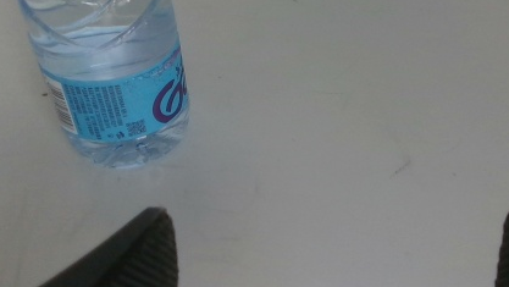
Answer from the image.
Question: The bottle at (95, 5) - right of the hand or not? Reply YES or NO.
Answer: NO

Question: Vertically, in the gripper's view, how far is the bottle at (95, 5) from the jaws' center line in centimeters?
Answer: 2.8 up

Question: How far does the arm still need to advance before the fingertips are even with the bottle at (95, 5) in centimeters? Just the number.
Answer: 12.3

